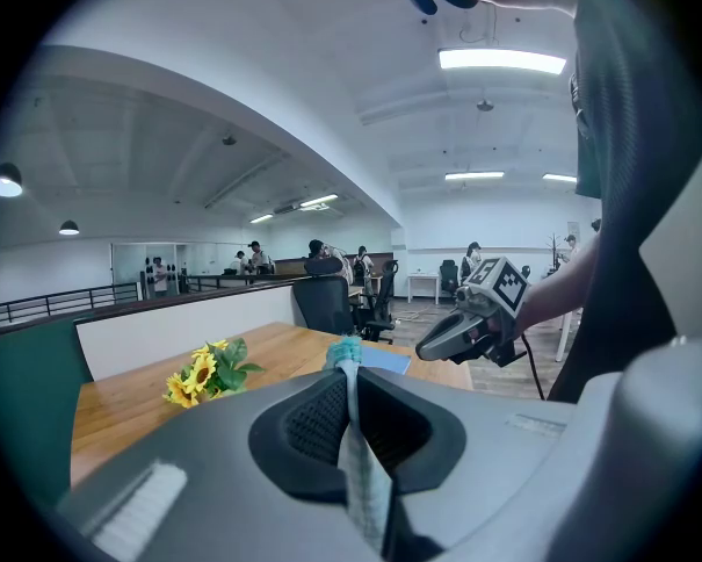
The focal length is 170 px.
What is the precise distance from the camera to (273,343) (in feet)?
2.37

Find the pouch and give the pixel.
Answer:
(356, 451)

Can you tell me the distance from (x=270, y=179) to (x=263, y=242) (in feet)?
8.62

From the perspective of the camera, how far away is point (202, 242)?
4436 mm

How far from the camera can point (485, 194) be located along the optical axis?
3514 mm

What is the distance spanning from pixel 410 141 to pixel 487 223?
2.75 m

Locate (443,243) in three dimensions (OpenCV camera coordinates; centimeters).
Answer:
(237.7, -97.1, 411.1)

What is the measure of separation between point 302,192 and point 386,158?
2459 millimetres

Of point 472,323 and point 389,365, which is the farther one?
point 389,365

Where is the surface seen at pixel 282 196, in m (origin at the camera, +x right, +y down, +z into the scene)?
(-2.030, -2.492, 4.703)

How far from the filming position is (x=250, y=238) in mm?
5706

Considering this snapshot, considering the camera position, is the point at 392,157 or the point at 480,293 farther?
the point at 392,157

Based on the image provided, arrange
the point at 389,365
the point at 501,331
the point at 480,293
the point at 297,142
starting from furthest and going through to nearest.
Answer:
the point at 297,142 > the point at 389,365 > the point at 480,293 > the point at 501,331

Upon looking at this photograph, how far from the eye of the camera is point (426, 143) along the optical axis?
2.66m

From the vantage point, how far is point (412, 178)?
3.84m

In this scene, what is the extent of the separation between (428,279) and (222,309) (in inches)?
181.08

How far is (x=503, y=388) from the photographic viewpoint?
1.16m

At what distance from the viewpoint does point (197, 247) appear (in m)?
4.33
